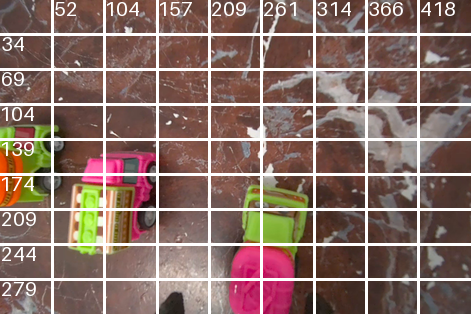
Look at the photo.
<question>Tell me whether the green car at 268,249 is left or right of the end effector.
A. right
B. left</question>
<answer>A</answer>
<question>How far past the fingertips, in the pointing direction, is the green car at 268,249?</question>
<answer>0.008 meters.</answer>
